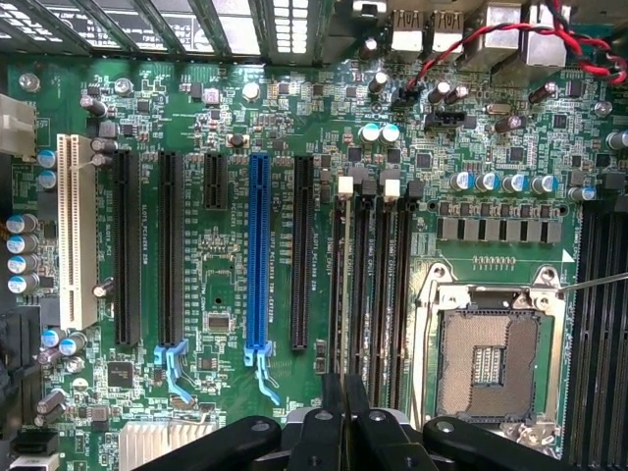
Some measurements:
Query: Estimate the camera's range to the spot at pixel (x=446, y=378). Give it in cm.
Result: 19.6 cm
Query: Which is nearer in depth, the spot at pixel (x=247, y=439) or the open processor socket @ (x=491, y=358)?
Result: The spot at pixel (x=247, y=439)
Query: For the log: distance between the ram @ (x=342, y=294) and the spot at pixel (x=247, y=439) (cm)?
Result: 10.9 cm
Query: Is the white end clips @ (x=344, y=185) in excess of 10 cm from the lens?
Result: Yes
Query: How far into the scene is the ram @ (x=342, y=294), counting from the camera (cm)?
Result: 18.9 cm
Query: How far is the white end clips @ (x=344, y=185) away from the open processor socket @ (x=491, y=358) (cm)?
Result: 11.7 cm
